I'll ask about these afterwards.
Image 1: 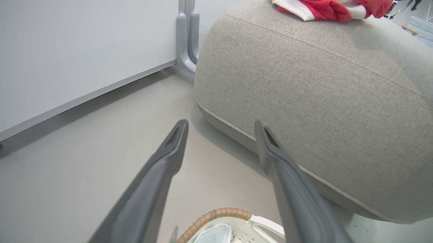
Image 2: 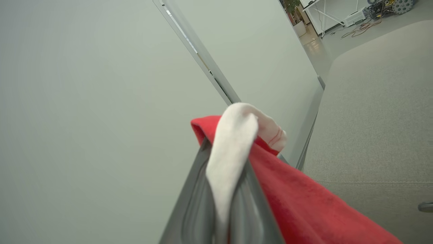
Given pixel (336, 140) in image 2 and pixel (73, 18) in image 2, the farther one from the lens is pixel (336, 140) in image 2.
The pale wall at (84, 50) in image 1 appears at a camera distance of 14.4 inches.
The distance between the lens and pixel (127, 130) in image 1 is 18.0 inches.
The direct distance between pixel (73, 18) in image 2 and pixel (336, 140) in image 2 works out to 33.7 inches.
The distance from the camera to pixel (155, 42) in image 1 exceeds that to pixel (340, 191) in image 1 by 7.7 inches.
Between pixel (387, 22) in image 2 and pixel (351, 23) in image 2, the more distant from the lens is pixel (351, 23) in image 2.
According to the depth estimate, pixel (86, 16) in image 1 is 13.2 inches from the camera.
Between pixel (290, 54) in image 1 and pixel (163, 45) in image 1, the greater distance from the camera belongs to pixel (163, 45) in image 1.
